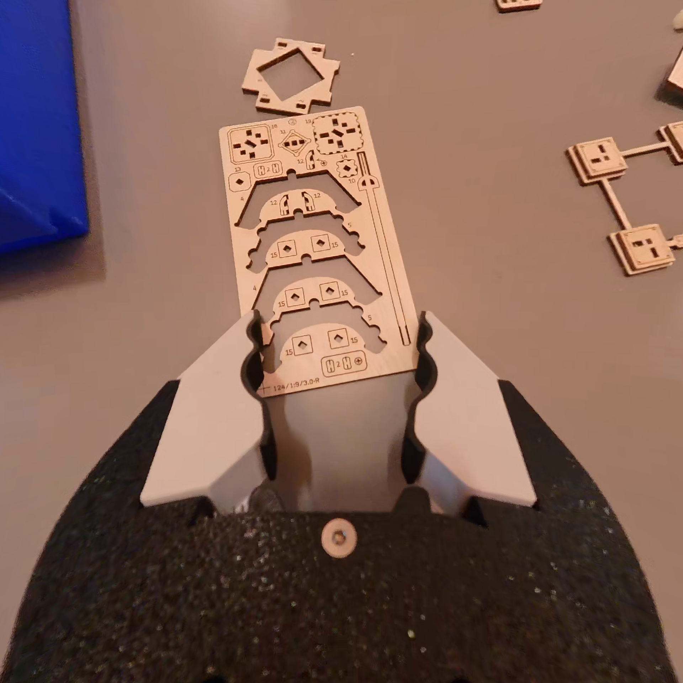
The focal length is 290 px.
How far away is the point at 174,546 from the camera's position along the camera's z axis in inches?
1.94

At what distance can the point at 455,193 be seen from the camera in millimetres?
167

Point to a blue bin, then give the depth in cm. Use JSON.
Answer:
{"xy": [37, 122], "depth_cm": 14.1}

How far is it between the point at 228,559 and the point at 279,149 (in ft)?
0.648

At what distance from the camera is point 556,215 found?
0.164 metres

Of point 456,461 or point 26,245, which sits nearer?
point 456,461

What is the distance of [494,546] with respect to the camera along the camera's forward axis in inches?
1.93

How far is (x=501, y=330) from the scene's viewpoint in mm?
149

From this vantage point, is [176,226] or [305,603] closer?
[305,603]

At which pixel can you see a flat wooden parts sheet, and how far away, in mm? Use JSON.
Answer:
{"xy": [314, 236], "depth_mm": 161}

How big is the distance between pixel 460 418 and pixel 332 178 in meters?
0.156

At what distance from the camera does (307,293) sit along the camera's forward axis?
6.08 inches

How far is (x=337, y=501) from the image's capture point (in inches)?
5.28

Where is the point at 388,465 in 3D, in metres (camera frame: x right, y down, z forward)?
(0.023, 0.059, 0.138)

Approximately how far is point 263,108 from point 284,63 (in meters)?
0.041

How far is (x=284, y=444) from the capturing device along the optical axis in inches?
5.50

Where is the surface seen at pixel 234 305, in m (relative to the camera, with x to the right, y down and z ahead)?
(-0.058, -0.019, 0.155)

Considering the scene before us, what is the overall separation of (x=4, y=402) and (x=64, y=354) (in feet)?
0.116

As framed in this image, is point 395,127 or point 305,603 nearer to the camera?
point 305,603
